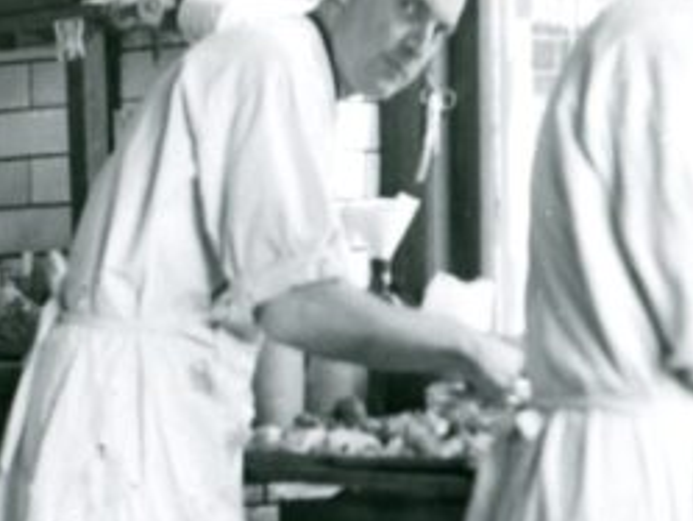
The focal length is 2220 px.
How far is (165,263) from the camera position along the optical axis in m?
3.09

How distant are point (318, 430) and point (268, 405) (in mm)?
253

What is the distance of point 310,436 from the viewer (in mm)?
3431

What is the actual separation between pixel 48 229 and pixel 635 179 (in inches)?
80.9

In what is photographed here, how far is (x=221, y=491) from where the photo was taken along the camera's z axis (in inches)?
123

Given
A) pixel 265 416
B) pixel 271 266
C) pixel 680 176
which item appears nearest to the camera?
pixel 680 176

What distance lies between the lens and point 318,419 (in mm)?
3736

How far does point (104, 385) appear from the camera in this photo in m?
3.08

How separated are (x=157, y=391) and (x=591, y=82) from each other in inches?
37.2

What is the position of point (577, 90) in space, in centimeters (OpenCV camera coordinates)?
(25, -19, 242)

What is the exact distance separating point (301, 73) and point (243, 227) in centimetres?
22

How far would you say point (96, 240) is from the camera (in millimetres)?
3129

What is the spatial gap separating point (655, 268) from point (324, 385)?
1594 mm

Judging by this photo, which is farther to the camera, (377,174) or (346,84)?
(377,174)

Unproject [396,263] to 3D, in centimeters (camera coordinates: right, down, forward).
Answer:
(9, 0, 413)

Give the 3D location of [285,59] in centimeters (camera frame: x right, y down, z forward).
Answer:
(-8, -27, 301)

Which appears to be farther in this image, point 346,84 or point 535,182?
point 346,84

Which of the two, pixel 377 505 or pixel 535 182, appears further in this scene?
pixel 377 505

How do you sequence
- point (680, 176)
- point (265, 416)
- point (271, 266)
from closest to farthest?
point (680, 176)
point (271, 266)
point (265, 416)

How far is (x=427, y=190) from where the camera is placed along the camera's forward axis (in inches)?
161

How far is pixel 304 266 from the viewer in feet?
9.69

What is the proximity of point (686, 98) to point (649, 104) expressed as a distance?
4cm

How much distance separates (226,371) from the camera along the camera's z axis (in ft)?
10.4
